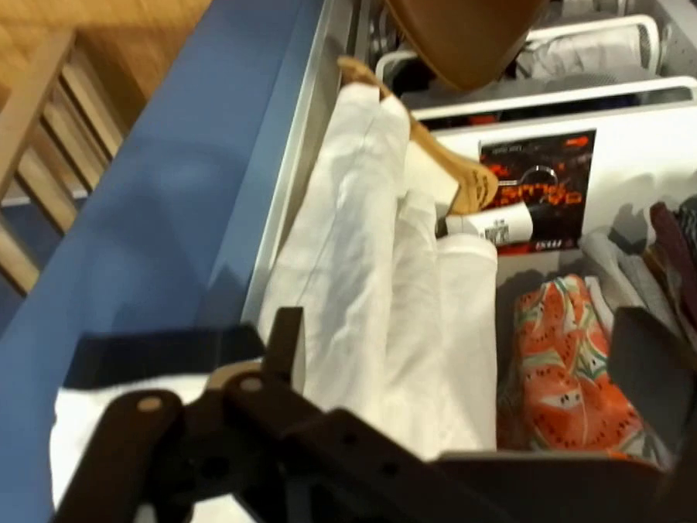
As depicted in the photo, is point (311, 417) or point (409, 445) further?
point (409, 445)

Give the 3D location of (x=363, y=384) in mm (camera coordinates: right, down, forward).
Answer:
(11, 90, 417)

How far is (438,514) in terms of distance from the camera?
2.87 inches

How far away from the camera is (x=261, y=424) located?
104 mm

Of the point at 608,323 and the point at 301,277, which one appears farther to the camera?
the point at 608,323

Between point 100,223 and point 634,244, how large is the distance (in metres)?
0.74

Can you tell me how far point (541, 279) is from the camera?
87.4cm

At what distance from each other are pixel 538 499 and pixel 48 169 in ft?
5.27

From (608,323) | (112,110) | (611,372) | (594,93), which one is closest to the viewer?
(611,372)

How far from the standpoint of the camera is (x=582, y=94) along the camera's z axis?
2.534ft

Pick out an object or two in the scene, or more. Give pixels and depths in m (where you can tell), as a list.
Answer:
- dark printed sheet (548, 189): 0.801 m
- loose hanger (469, 179)

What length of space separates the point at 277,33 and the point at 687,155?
55.7 centimetres

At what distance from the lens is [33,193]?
1374mm

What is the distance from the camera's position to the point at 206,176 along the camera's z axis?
47.7 cm

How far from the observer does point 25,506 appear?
256mm

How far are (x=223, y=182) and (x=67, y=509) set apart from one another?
40.6 cm

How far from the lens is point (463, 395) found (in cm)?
56.8

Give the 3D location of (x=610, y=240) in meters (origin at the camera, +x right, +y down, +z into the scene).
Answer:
(0.396, -0.031, 0.857)
